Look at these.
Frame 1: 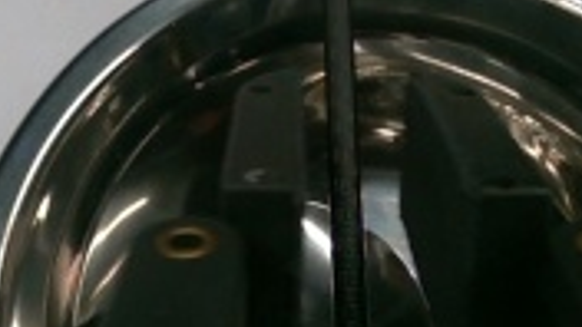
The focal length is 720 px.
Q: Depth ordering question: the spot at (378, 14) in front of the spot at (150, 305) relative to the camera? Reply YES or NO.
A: NO
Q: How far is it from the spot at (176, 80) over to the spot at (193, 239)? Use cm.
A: I get 7.6 cm.
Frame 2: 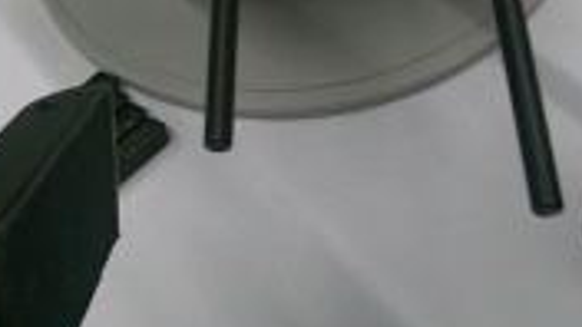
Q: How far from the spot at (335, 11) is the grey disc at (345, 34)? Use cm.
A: My estimate is 0.8 cm.
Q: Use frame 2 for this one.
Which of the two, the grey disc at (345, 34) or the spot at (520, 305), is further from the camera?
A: Probably the grey disc at (345, 34).
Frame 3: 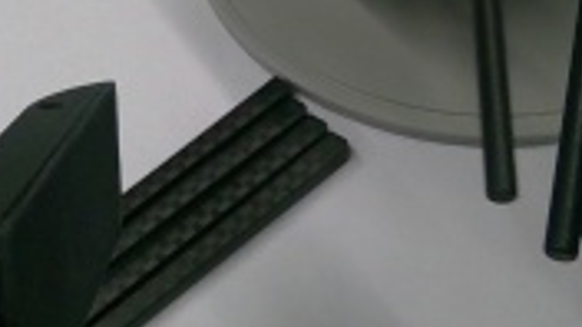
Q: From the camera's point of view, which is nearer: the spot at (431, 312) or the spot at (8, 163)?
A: The spot at (8, 163) is nearer the lens.
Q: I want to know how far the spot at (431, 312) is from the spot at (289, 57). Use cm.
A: About 6.8 cm, straight-line.
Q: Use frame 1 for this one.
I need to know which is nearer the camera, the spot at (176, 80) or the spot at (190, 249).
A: The spot at (190, 249) is in front.
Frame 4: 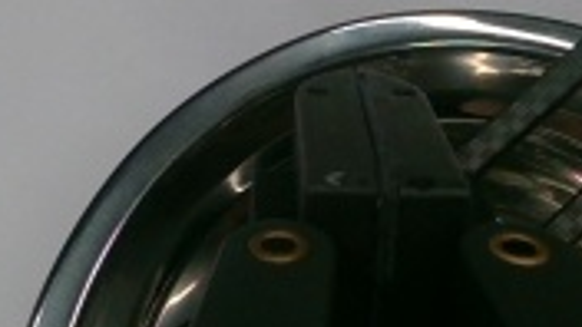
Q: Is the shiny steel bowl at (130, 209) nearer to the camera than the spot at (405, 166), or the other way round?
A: That's the spot at (405, 166).
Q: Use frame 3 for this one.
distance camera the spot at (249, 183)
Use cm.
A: 16.2 cm, roughly.
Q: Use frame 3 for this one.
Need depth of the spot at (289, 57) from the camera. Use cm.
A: Close to 17.5 cm.
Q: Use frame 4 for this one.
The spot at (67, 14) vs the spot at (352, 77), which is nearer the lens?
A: The spot at (352, 77) is closest.
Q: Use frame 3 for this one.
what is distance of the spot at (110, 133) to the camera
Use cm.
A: Close to 9.2 cm.
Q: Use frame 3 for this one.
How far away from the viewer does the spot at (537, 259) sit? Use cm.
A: I'd estimate 15.3 cm.
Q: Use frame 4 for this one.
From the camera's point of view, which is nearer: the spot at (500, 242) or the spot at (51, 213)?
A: Pretty sure it's the spot at (500, 242).
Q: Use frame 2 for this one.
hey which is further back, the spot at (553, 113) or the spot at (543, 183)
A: My answer is the spot at (553, 113).
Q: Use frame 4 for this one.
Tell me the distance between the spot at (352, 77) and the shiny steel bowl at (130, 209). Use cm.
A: Approximately 4.5 cm.
